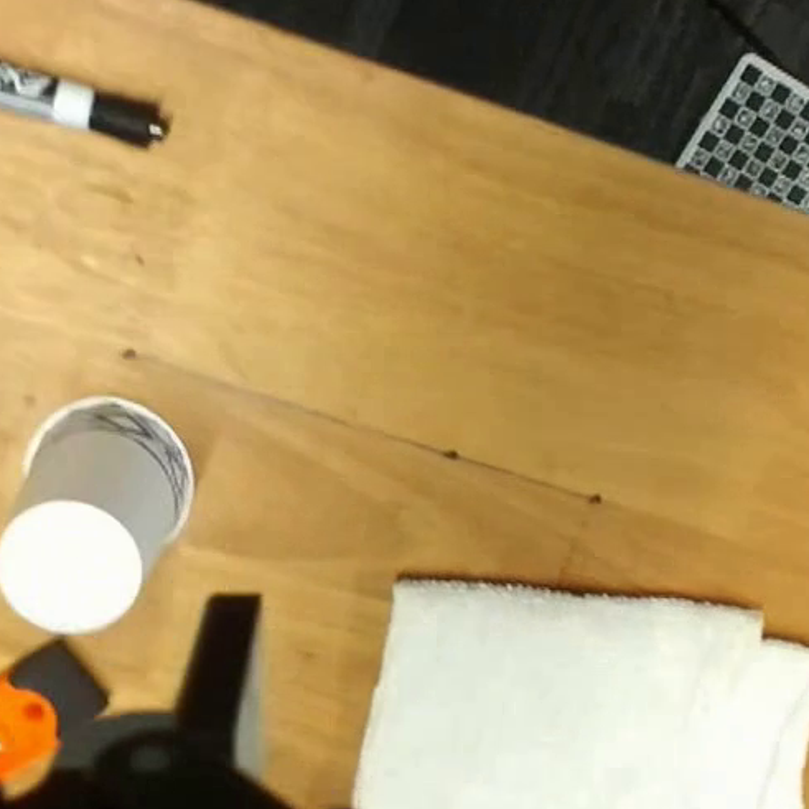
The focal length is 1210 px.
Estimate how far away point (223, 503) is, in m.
0.532
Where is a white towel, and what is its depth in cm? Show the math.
Pixel: (589, 730)
Edge pixels: (370, 720), (799, 791)
Apparent size = √((799 - 370)² + (791 - 720)²) = 435 px
Actual size ≈ 20.8 cm
Depth = focal length × actual size / apparent size = 1210 × 20.8 / 435 = 57.9 cm
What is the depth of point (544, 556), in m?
0.547
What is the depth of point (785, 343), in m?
0.517
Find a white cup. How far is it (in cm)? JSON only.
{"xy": [98, 519], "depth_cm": 43.0}
